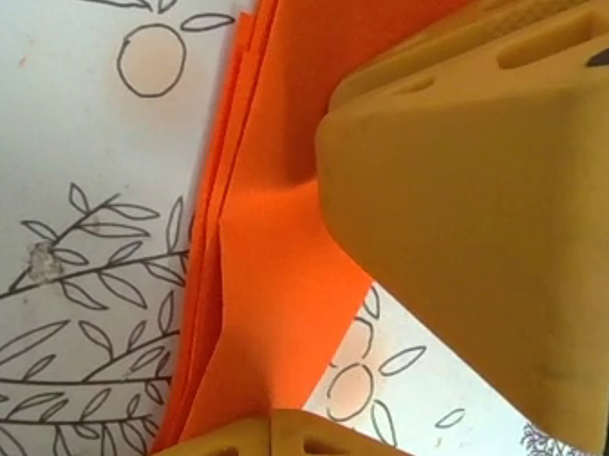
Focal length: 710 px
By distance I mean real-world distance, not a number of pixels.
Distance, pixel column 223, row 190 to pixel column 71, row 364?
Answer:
Roughly 2.6 cm in a straight line.
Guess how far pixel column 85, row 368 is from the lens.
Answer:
Somewhere near 7.9 cm.
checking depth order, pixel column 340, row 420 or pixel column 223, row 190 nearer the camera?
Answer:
Pixel column 223, row 190, by the look of it.
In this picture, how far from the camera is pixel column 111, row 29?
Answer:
About 7.2 cm from the camera.
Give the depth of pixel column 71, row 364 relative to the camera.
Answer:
It's about 7.8 cm away.
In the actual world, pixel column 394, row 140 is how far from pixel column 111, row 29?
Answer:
Best guess: 3.2 cm.
